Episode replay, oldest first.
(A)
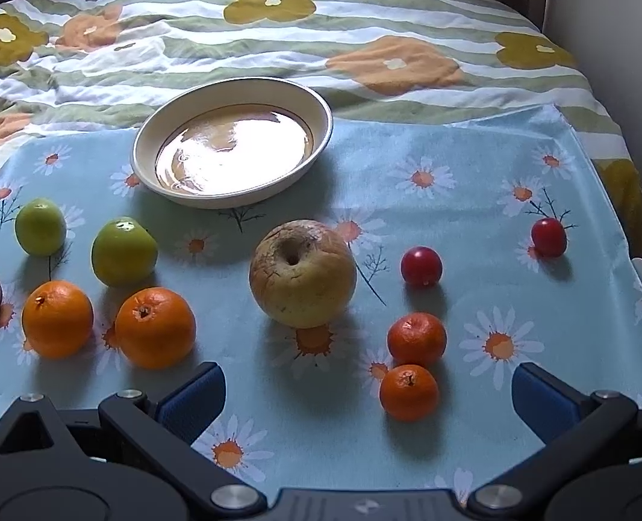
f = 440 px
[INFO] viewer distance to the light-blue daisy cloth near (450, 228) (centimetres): 37.6
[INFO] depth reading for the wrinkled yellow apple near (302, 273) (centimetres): 28.0
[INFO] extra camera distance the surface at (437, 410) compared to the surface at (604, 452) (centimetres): 21.5
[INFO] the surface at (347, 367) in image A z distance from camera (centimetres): 30.3
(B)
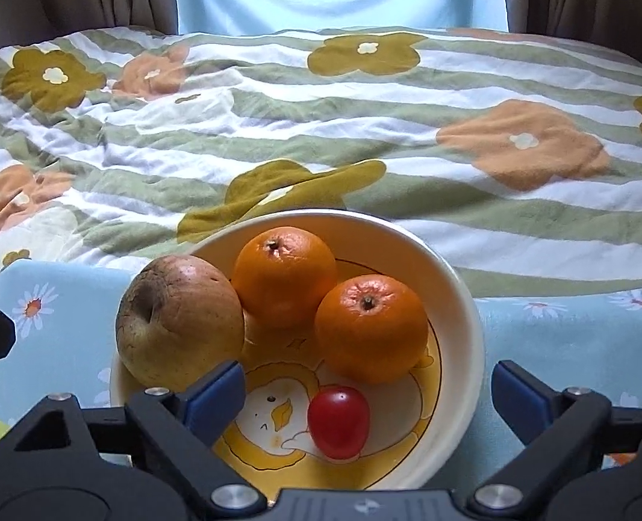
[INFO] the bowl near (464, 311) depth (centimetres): 22.2
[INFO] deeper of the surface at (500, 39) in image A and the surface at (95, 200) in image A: surface at (500, 39) in image A
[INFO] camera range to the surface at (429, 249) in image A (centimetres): 33.1
